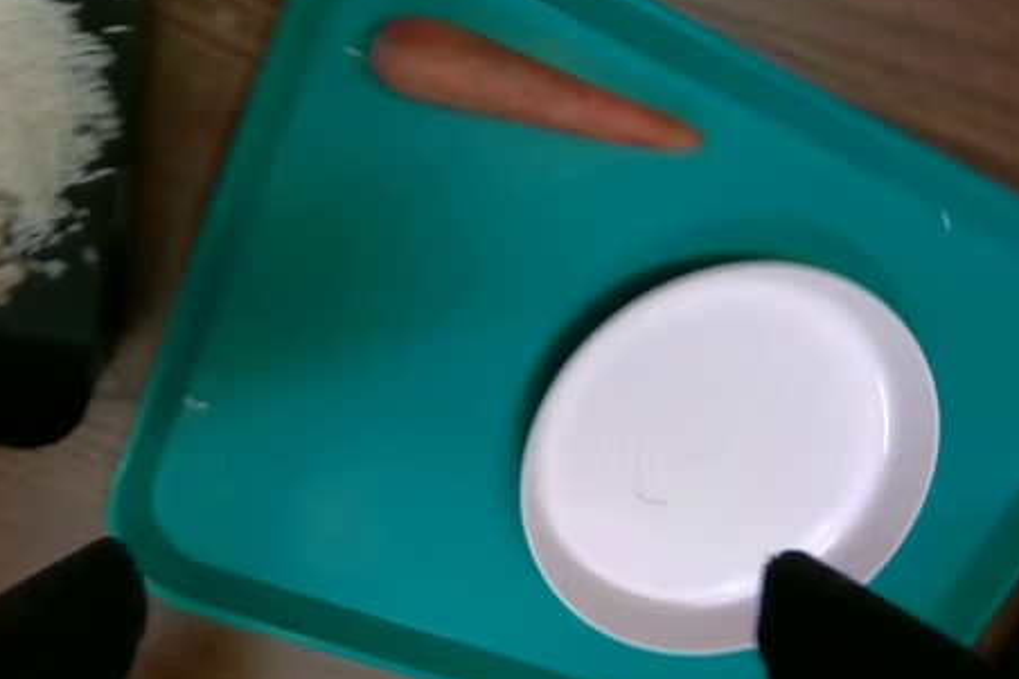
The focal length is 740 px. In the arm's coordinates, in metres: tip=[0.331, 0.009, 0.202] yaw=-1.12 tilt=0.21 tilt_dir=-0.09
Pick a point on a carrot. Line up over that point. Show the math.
Carrot: at (442, 66)
Where the gripper would land: (396, 260)
Offset right in the image ≈ 0.016 m
Offset up in the image ≈ 0.074 m
Image right, in the arm's axes = (cos(yaw), sin(yaw)) = (cos(-1.12), sin(-1.12)) = (0.436, -0.900)
Image up, in the arm's axes = (-sin(yaw), cos(yaw)) = (0.900, 0.436)
Move = offset right × image right + offset up × image up = 0.016 × (0.436, -0.900) + 0.074 × (0.900, 0.436) = (0.074, 0.018) m
New position = tip + move = (0.331, 0.009) + (0.074, 0.018) = (0.405, 0.027) m
Distance to move = √(0.074² + 0.018²) = 0.076 m
Already lined up (within 0.02 m)? 0.076 ≥ 0.02, so no
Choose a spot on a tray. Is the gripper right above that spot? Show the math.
Tray: at (429, 237)
Where the gripper would land: (396, 260)
Offset right in the image ≈ 0.013 m
Offset up in the image ≈ 0.009 m
Image right, in the arm's axes = (cos(yaw), sin(yaw)) = (cos(-1.12), sin(-1.12)) = (0.436, -0.900)
Image up, in the arm's axes = (-sin(yaw), cos(yaw)) = (0.900, 0.436)
Move = offset right × image right + offset up × image up = 0.013 × (0.436, -0.900) + 0.009 × (0.900, 0.436) = (0.014, -0.008) m
New position = tip + move = (0.331, 0.009) + (0.014, -0.008) = (0.345, 0.001) m
Distance to move = √(0.014² + (-0.008)²) = 0.016 m
Lined up (within 0.02 m)? 0.016 < 0.02, so yes
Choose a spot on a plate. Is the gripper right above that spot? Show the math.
Plate: at (738, 427)
Where the gripper would land: (396, 260)
Offset right in the image ≈ 0.153 m
Offset up in the image ≈ -0.076 m
Image right, in the arm's axes = (cos(yaw), sin(yaw)) = (cos(-1.12), sin(-1.12)) = (0.436, -0.900)
Image up, in the arm's axes = (-sin(yaw), cos(yaw)) = (0.900, 0.436)
Move = offset right × image right + offset up × image up = 0.153 × (0.436, -0.900) + (-0.076) × (0.900, 0.436) = (-0.002, -0.171) m
New position = tip + move = (0.331, 0.009) + (-0.002, -0.171) = (0.329, -0.162) m
Distance to move = √((-0.002)² + (-0.171)²) = 0.171 m
Lined up (within 0.02 m)? 0.171 ≥ 0.02, so no
